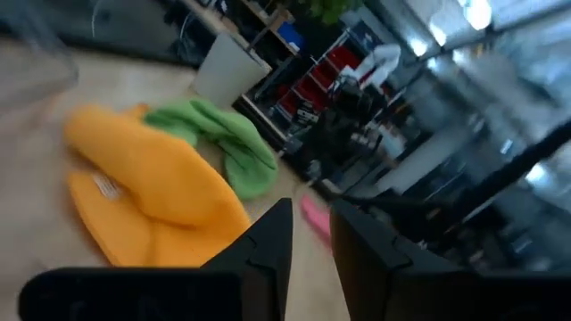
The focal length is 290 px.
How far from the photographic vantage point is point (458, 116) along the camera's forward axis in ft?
12.884

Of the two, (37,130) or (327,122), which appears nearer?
(37,130)

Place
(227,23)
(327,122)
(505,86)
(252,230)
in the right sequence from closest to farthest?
(252,230), (327,122), (227,23), (505,86)

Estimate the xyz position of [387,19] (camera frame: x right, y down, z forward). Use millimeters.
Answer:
(1394, -2020, 4007)

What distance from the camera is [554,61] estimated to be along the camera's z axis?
3.450 metres

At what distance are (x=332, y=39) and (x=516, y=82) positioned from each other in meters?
2.460

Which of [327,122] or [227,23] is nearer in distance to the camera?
[327,122]

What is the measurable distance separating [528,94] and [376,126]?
14.061ft

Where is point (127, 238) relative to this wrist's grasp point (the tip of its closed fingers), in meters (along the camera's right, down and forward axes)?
(-0.149, 0.045, 0.137)

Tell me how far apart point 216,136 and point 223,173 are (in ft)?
0.244

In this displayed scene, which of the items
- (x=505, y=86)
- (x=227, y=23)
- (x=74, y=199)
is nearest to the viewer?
(x=74, y=199)

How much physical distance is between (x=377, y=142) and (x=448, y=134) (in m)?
3.969

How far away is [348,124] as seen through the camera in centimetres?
57.2

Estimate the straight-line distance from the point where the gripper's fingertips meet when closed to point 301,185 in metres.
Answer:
0.591

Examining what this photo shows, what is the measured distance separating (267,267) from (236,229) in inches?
9.29

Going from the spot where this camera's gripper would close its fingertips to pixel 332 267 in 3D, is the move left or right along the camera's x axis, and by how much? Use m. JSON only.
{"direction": "right", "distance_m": 0.069}

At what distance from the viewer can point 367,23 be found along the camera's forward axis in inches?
160.12

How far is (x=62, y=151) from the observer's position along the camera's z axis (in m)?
0.261

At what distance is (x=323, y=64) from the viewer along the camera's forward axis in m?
4.229

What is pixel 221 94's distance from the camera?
0.629 meters

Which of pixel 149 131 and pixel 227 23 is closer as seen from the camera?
pixel 149 131

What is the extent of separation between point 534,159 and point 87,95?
0.837 meters

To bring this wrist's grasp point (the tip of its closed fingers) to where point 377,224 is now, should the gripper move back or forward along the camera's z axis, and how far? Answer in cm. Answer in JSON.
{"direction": "back", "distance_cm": 2.9}

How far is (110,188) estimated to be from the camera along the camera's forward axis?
27.0 centimetres

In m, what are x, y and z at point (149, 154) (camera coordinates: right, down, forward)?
(-0.128, -0.008, 0.267)

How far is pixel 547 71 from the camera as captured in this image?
3490 millimetres

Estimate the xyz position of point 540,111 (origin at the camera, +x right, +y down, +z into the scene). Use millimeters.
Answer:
(3211, -671, 3635)
